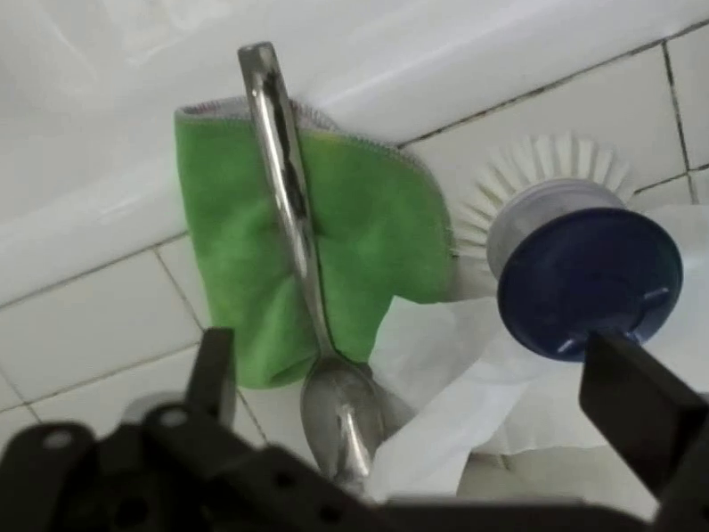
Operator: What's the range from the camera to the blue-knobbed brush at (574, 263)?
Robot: About 21.5 cm
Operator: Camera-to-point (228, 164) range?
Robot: About 25.9 cm
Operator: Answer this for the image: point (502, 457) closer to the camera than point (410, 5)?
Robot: No
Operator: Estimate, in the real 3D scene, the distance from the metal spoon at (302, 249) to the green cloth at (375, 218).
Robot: About 3.3 cm
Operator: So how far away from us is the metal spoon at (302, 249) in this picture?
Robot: About 27.2 cm
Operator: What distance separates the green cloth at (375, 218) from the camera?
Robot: About 27.6 cm
